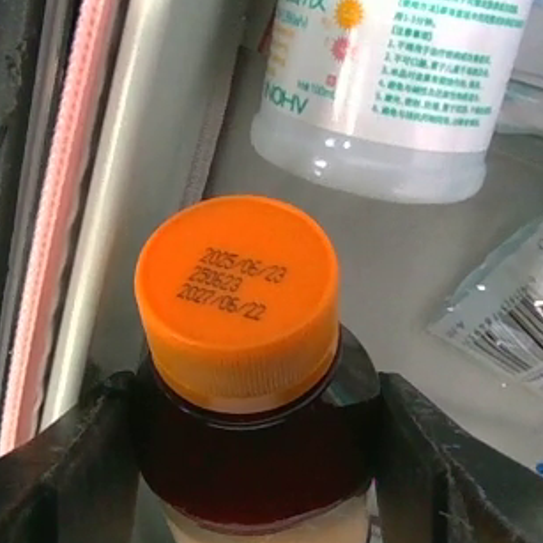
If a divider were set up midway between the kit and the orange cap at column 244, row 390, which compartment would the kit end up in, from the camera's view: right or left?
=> right
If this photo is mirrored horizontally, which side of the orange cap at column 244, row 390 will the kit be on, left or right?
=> left
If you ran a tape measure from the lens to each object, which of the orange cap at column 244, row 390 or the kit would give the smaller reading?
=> the orange cap
